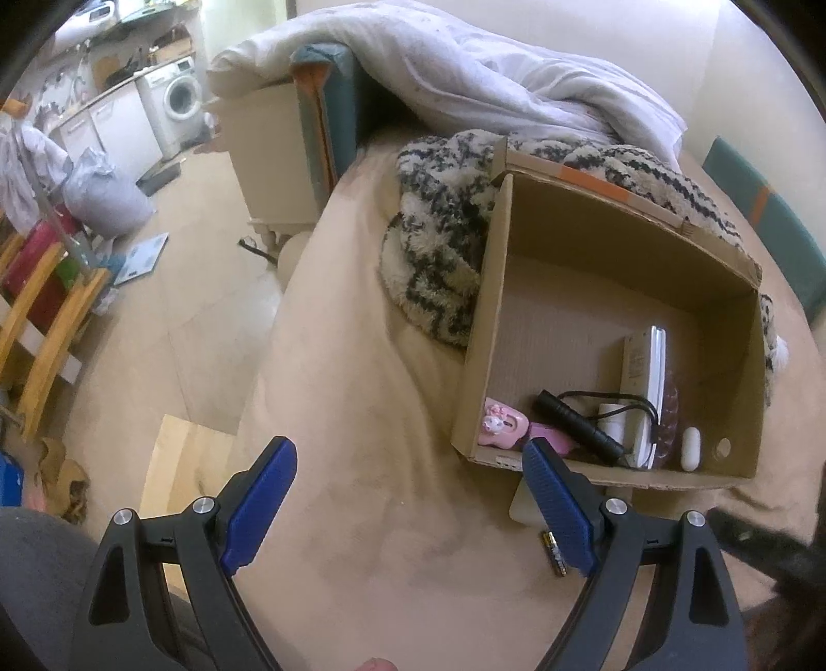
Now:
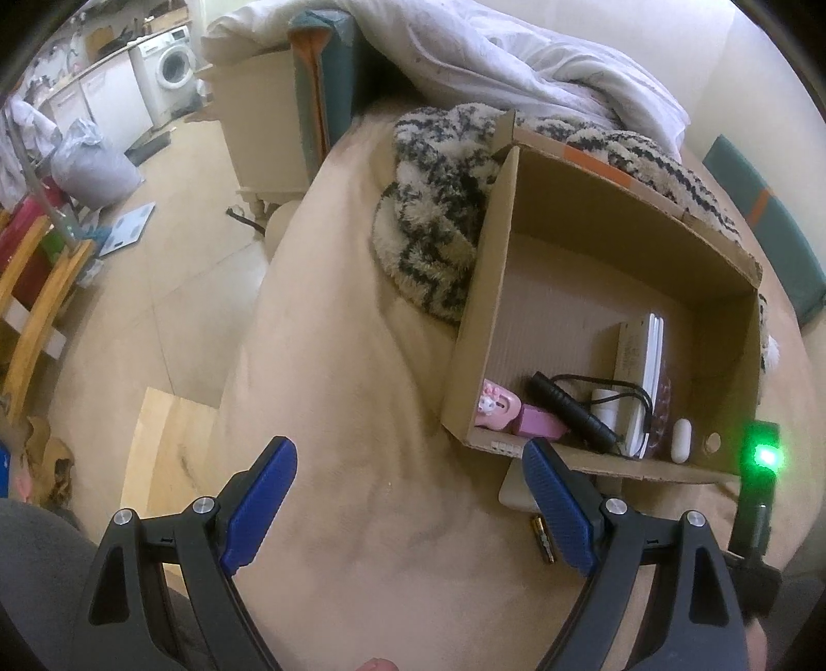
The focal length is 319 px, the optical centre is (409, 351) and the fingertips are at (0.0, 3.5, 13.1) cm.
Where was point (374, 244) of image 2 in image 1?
[382, 275]
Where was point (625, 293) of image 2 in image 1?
[628, 307]
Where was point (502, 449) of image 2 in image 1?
[506, 463]
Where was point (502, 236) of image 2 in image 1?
[499, 260]
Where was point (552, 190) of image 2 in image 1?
[547, 213]
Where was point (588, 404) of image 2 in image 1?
[595, 419]
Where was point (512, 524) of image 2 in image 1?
[523, 538]
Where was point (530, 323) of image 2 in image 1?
[535, 344]
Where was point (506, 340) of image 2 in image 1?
[512, 362]
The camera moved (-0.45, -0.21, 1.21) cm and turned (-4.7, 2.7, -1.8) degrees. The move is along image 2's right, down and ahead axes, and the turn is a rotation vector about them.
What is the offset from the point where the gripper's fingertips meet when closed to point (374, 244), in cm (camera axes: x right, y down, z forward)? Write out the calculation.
Match in image 1: (382, 275)
Lens distortion: small
Corrected for the turn = (382, 275) rotated by (4.7, -2.7, 1.8) degrees = (369, 245)
Disparity in x = 369 − 374 = -5 px, too small to triangulate
Depth by eye ≈ 28.6 cm
Right of the camera ≈ -3.2 cm
Down from the camera ≈ -10.0 cm
From the fingertips = (right, down, depth) − fingertips = (-3.2, -10.0, 28.6) − (0.0, 3.5, 13.1) = (-3.2, -13.5, 15.5) cm
Between the fingers? no
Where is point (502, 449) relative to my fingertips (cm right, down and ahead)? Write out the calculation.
Match in image 1: (506, 463)
Lens distortion: small
Corrected for the turn = (506, 463) rotated by (4.7, -2.7, 1.8) degrees = (485, 436)
Disparity in x = 485 − 502 = -17 px
Pixels from centre = 485 − 409 = 76 px
Depth = (focal length × move right − pixels from centre × move ahead) ÷ disparity = (319 × (-0.45) − 76 × 1.21) ÷ (-17) = (-143.55 − 91.96) ÷ (-17) = -235.51 ÷ (-17) = 13.9 cm
Right of the camera ≈ 4.3 cm
Down from the camera ≈ 4.5 cm
From the fingertips = (right, down, depth) − fingertips = (4.3, 4.5, 13.9) − (0.0, 3.5, 13.1) = (4.3, 1.0, 0.8) cm
Between the fingers? maybe
